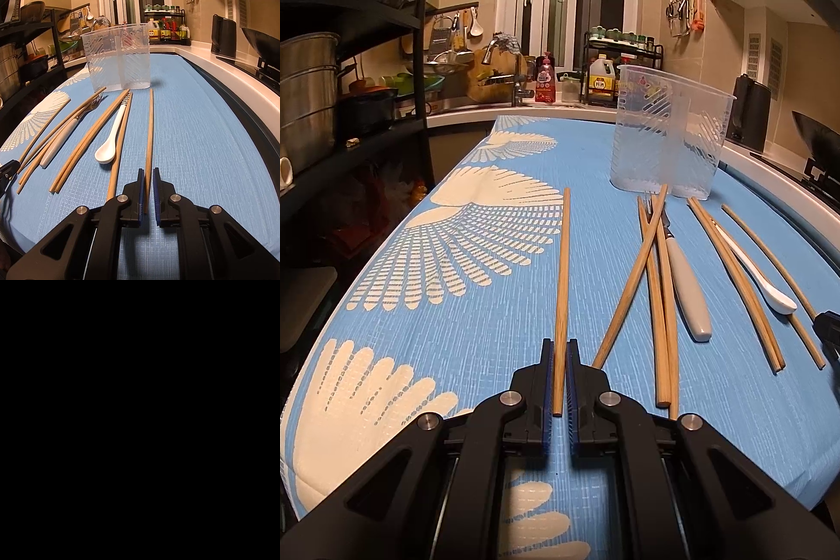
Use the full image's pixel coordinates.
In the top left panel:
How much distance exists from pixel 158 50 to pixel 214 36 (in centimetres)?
37.7

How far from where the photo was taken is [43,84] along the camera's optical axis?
631 millimetres

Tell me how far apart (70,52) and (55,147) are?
1370 mm

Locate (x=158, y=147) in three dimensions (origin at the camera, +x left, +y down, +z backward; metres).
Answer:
(-0.021, 0.009, -0.155)

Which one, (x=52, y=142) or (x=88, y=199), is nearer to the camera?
(x=88, y=199)

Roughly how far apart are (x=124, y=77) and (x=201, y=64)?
284mm

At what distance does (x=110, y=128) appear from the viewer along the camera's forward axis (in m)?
0.191

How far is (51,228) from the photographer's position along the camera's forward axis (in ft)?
0.281

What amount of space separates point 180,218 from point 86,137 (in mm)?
149

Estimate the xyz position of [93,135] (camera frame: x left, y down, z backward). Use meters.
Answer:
(0.063, -0.006, -0.173)

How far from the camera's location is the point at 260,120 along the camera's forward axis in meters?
0.153

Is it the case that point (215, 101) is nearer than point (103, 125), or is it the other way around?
point (103, 125)

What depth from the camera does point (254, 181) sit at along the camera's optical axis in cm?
10.2

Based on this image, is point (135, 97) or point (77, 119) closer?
point (77, 119)

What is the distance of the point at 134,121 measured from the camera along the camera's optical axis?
0.649 feet

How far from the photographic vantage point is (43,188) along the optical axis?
4.74 inches

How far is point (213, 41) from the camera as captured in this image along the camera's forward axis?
0.468m
